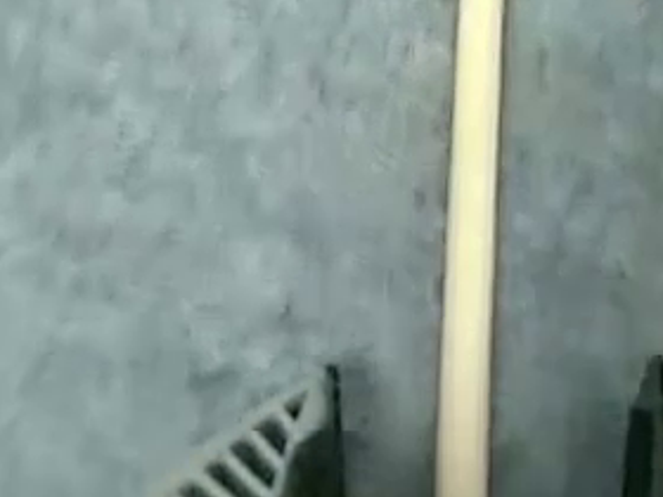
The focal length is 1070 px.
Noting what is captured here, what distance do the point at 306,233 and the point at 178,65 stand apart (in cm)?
2.8

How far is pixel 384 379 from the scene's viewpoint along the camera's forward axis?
0.425 ft

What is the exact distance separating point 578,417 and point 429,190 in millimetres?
35

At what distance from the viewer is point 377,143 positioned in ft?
0.458

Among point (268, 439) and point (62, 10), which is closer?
point (268, 439)

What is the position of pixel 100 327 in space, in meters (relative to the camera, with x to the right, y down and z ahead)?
(-0.027, 0.010, 0.131)

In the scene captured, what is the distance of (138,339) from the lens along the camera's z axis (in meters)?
0.130

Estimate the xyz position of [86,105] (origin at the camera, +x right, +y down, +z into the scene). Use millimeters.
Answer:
(-31, -18, 140)

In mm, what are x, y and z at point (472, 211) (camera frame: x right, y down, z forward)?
(17, -4, 130)

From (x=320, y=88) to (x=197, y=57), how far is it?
1.6 centimetres

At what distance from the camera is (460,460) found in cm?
12.0

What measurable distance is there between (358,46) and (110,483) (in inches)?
2.52

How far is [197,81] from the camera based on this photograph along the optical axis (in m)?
0.142

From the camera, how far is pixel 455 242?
0.129 metres

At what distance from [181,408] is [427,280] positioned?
0.110ft

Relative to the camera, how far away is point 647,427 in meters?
0.113

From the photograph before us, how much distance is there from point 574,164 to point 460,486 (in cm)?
4.6

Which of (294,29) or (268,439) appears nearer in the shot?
(268,439)

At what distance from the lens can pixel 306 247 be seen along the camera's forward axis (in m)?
0.135

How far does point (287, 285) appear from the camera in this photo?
0.437ft
